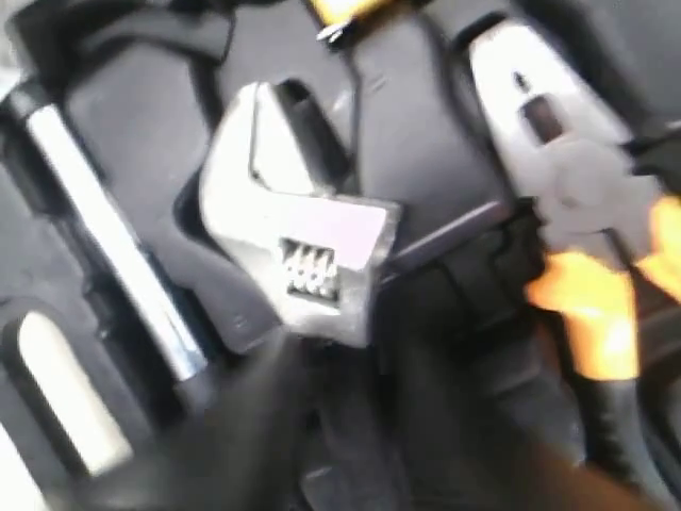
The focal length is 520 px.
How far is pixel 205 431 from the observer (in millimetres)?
72

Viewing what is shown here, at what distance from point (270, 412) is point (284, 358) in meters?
0.018

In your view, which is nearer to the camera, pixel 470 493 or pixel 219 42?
pixel 470 493

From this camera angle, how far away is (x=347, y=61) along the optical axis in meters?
0.107

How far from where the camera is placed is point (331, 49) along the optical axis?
4.26 inches

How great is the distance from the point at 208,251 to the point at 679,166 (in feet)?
0.325

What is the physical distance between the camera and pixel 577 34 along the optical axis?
103mm

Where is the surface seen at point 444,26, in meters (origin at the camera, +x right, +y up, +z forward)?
(0.021, 0.041, 0.104)

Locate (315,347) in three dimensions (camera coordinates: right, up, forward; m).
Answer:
(-0.005, -0.022, 0.105)

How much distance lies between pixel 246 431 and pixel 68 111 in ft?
0.316

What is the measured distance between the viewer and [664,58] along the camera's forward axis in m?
0.098

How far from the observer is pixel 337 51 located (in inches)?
4.25

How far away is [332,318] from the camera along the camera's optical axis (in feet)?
0.331

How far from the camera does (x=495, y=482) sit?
0.061 m

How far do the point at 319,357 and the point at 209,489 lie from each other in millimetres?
49

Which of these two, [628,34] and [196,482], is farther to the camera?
[628,34]

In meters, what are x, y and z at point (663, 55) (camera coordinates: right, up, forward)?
(0.060, 0.033, 0.098)

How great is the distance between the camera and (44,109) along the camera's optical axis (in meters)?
0.129

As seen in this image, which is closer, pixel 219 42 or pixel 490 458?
pixel 490 458

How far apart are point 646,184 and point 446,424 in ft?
0.199

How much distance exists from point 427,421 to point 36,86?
0.389 feet
